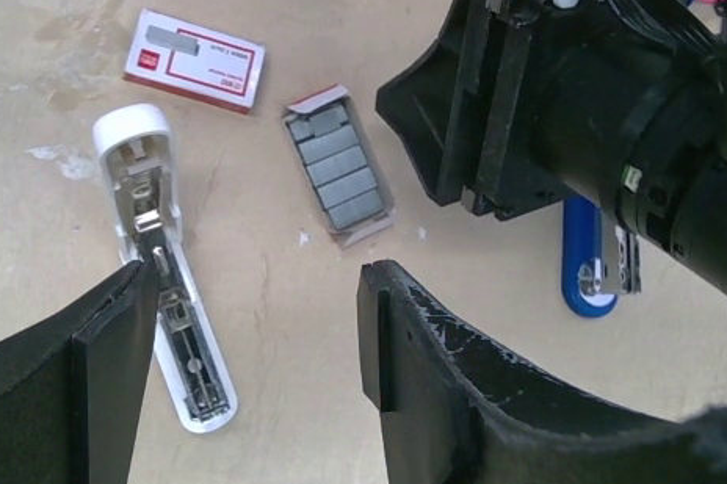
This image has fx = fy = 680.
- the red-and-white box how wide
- 0.038 m
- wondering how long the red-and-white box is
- 0.068 m end to end.
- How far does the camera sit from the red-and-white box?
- Maybe 0.353 m.
